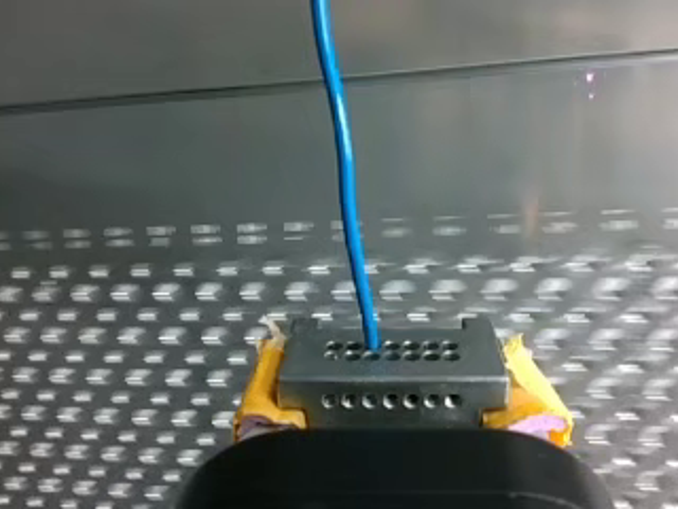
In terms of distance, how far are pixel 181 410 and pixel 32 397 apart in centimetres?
7.7

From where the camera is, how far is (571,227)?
0.742 ft

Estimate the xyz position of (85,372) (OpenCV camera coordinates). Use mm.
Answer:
(-116, 54, 301)

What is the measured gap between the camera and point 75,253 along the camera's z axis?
0.286 meters

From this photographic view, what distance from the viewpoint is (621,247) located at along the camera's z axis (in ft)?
0.732

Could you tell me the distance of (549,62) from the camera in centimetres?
21.4

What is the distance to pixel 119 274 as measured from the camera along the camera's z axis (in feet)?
0.927

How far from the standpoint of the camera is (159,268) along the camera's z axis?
0.277 meters

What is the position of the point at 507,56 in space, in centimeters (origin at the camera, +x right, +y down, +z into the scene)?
(5.8, -6.8, 21.7)

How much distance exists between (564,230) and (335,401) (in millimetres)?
140

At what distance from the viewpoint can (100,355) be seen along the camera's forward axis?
296 mm

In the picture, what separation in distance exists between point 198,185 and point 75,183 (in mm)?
56

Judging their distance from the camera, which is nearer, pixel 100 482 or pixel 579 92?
pixel 579 92

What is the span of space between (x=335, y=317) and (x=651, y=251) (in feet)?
0.400

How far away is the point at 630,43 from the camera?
0.677 feet

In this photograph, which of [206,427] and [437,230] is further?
[206,427]

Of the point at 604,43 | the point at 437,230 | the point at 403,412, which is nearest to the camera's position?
the point at 403,412

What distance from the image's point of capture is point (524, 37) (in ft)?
0.704

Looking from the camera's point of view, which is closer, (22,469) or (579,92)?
(579,92)

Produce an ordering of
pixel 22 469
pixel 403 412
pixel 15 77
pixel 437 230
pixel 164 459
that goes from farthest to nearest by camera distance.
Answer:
pixel 22 469, pixel 164 459, pixel 15 77, pixel 437 230, pixel 403 412

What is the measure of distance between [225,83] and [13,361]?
0.560 feet

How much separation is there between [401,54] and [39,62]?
5.80 inches

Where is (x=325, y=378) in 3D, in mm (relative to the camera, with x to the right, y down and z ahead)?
(-3, 23, 119)
